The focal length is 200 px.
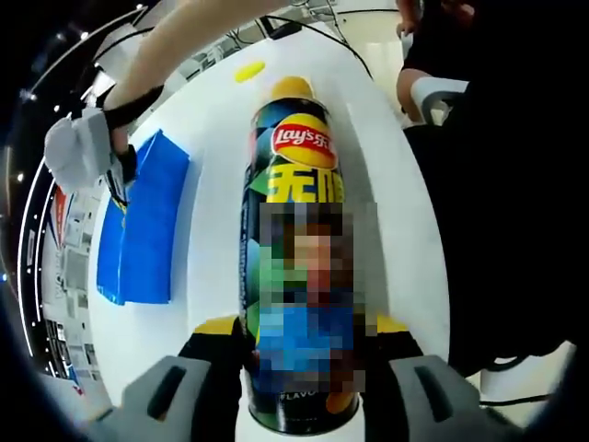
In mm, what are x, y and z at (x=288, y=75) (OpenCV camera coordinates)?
(-21, -239, 244)

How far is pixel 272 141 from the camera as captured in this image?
4.16 inches

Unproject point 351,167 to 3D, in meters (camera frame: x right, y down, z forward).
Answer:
(0.043, -0.050, 0.159)

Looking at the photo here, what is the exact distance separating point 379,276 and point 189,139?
358mm

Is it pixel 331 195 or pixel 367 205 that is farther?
pixel 367 205

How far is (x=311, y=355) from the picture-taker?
65mm

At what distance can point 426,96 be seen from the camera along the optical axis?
254mm

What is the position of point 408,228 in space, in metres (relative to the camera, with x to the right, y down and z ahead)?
(0.079, 0.003, 0.128)

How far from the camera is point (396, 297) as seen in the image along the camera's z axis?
0.384ft

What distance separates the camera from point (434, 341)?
0.096m

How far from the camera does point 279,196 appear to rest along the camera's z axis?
0.093 metres

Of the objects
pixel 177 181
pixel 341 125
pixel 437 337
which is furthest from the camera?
pixel 177 181

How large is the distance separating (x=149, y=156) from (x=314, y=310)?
0.815ft

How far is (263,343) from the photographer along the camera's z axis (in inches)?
2.75

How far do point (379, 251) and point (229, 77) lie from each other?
470 millimetres

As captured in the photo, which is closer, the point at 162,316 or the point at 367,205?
the point at 367,205

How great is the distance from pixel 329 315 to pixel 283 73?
34.5 cm

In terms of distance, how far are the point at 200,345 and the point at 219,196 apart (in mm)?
167

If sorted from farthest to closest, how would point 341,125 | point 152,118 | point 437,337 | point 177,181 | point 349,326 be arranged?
point 152,118, point 177,181, point 341,125, point 437,337, point 349,326

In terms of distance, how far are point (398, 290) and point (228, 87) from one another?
17.40 inches

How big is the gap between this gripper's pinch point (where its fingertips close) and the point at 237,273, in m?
0.068

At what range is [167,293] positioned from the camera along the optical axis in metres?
0.183

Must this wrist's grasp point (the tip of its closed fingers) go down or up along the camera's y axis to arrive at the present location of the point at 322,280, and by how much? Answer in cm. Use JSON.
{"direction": "up", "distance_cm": 2.7}

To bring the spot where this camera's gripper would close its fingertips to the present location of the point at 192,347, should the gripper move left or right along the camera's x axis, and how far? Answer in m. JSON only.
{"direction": "left", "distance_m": 0.047}

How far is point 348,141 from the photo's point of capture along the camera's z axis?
0.551 feet

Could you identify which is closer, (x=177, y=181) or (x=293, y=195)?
(x=293, y=195)

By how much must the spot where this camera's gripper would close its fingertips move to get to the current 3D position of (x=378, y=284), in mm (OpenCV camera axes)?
(57, -8, 0)
